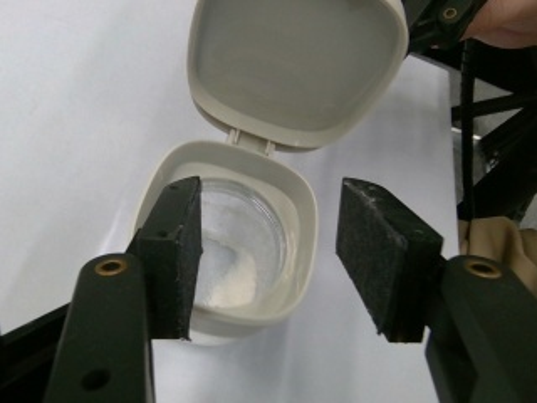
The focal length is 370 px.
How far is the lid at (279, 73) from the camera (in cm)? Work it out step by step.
Actual size ≈ 7.8 cm
Edge pixels: (188, 73), (393, 73)
Size in pixels = 393 − 188 = 205 px
Depth = focal length × actual size / size in pixels = 370 × 7.8 / 205 = 14.1 cm
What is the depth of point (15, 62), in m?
0.28
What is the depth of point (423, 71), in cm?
37.8
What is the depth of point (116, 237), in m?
0.24
